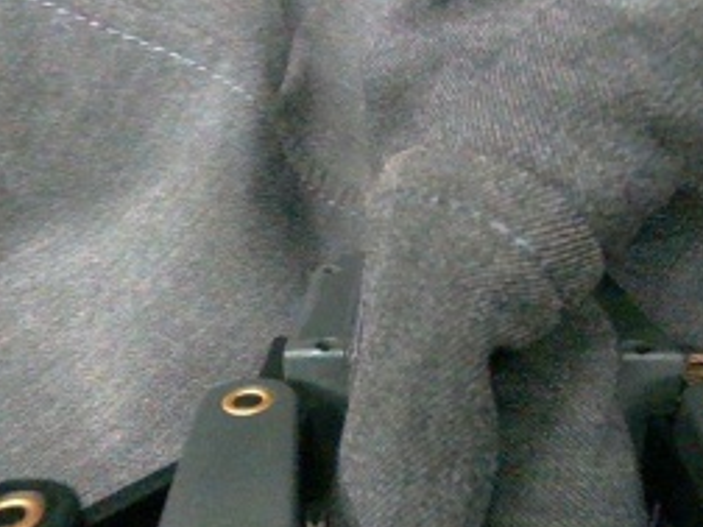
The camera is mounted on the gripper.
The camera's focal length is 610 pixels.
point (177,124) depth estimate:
4.5 in
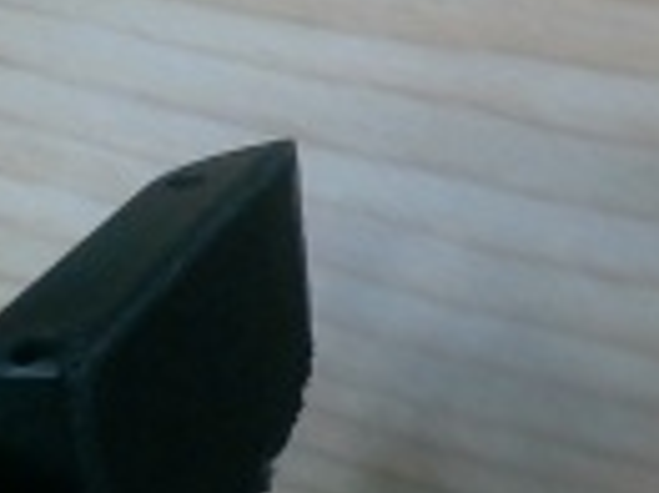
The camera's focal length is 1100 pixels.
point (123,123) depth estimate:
5.7 in
